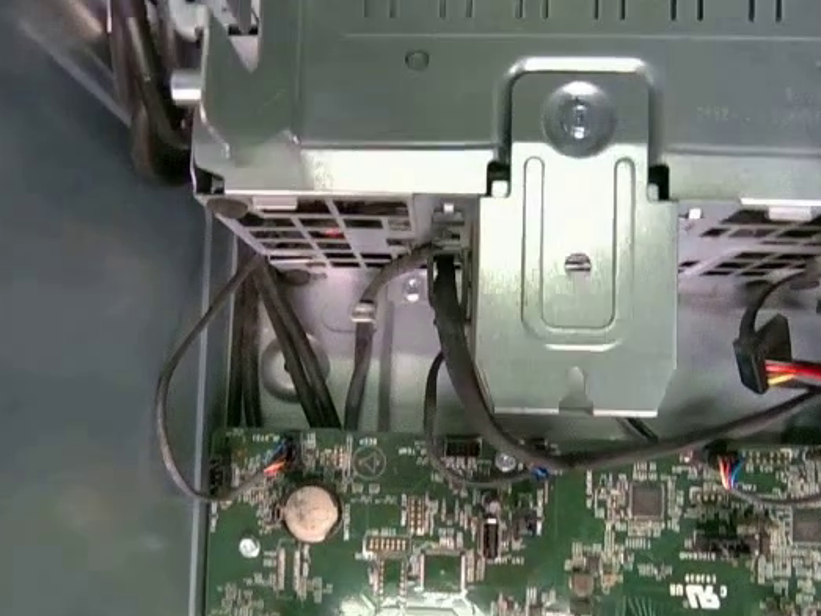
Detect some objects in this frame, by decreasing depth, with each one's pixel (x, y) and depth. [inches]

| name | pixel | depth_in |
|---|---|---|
| black cable | [250, 371] | 9.8 |
| black cable | [303, 366] | 9.6 |
| black cable | [234, 414] | 9.6 |
| black cable | [634, 426] | 9.2 |
| black cable | [498, 481] | 9.0 |
| black cable | [748, 327] | 8.2 |
| black cable | [416, 258] | 8.1 |
| black cable | [160, 403] | 7.6 |
| black power connector | [752, 351] | 7.3 |

